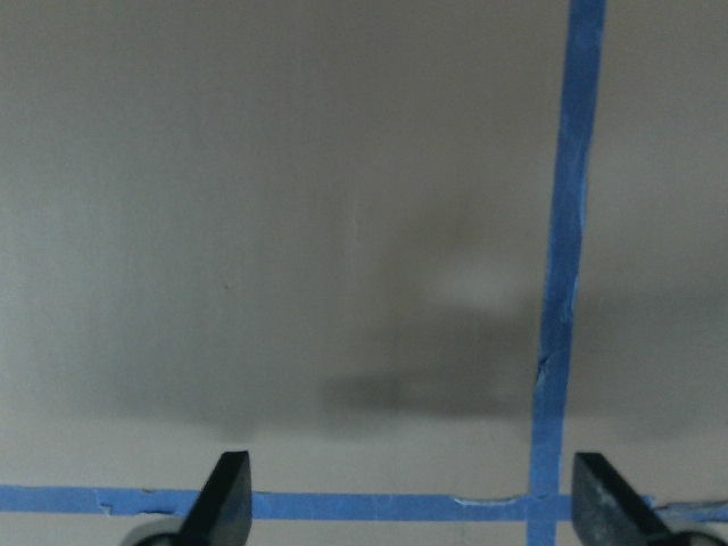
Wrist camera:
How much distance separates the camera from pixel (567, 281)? 16.3 cm
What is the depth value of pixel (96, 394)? 16.9 cm
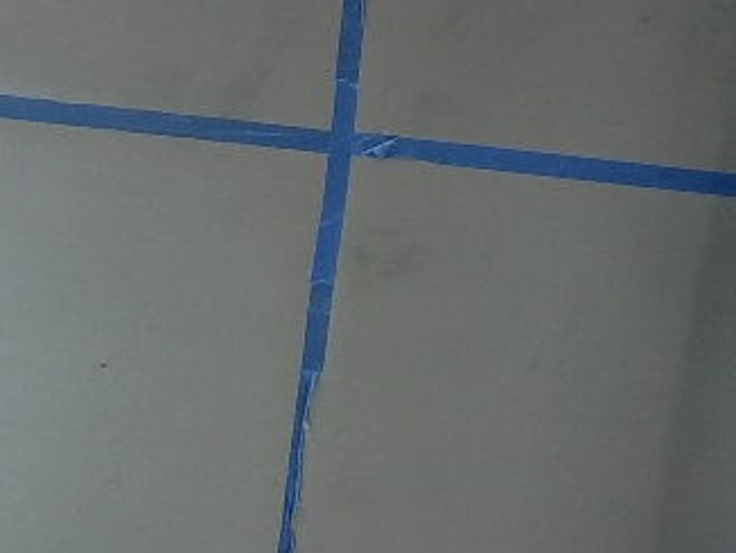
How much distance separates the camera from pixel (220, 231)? 45.5 cm
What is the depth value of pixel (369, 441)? 47.5 cm
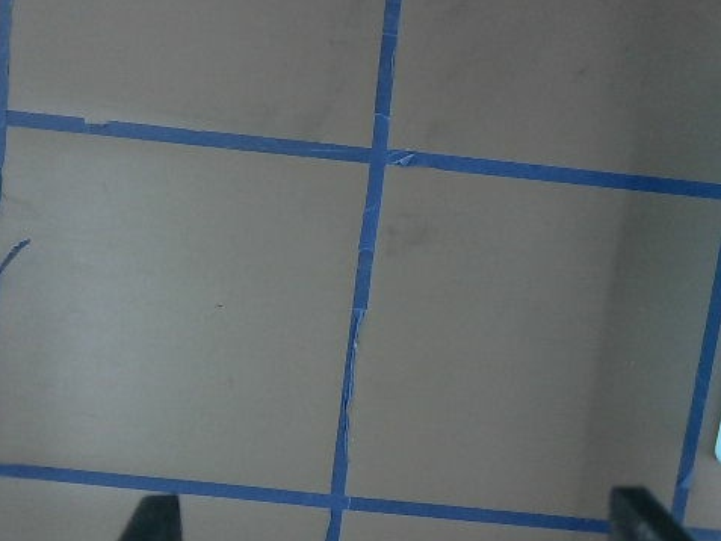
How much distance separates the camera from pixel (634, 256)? 46.9 cm
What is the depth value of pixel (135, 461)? 48.5 cm
